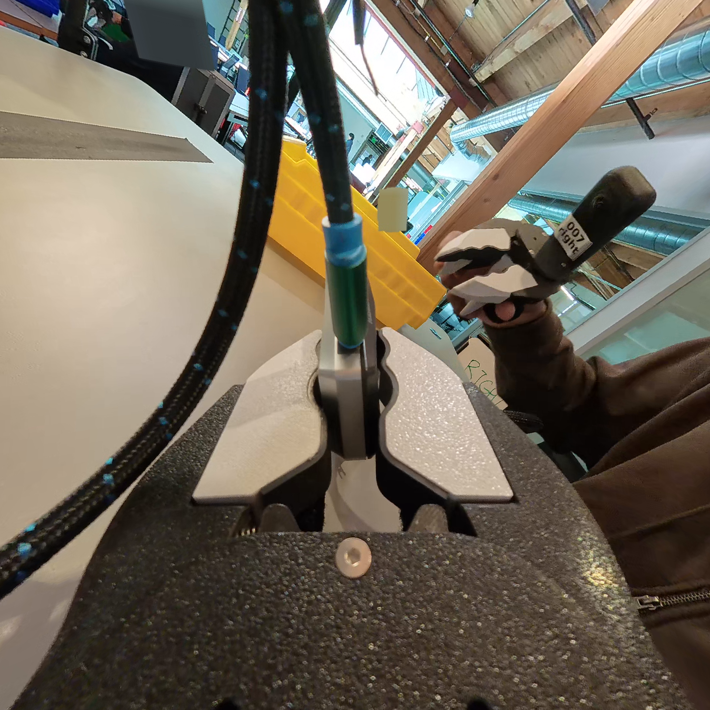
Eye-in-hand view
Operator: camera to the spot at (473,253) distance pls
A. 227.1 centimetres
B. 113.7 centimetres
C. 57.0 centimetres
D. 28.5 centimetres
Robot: D.
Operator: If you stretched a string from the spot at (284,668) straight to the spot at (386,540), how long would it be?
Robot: 2.2 centimetres
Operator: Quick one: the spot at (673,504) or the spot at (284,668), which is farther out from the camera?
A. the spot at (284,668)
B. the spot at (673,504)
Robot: B.
